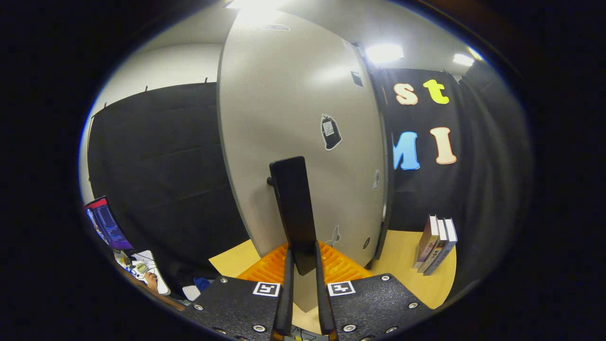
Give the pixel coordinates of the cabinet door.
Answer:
(298, 123)

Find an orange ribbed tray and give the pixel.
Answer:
(341, 267)

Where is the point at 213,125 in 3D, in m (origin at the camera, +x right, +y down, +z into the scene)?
(-0.707, -0.442, 0.949)

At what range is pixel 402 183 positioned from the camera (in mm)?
978

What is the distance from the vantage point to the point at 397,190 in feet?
3.29

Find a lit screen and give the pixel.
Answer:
[106, 225]

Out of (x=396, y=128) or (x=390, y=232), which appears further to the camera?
(x=396, y=128)

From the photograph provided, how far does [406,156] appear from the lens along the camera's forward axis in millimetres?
952

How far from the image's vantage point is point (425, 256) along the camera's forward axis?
14.22 inches

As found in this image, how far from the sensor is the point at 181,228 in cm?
82.4

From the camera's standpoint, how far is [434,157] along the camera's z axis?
809 millimetres

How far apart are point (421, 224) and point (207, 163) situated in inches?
64.44

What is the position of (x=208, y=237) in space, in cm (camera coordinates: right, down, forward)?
(-77.8, 54.3, 95.1)

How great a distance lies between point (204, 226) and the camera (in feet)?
3.08

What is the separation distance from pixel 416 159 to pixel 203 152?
1.52 m

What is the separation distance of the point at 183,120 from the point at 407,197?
5.804 feet

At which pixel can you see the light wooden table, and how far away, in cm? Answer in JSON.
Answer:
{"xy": [402, 255], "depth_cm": 50.5}

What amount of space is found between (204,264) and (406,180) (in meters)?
1.80

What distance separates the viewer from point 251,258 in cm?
67.0

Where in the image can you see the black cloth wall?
(483,189)
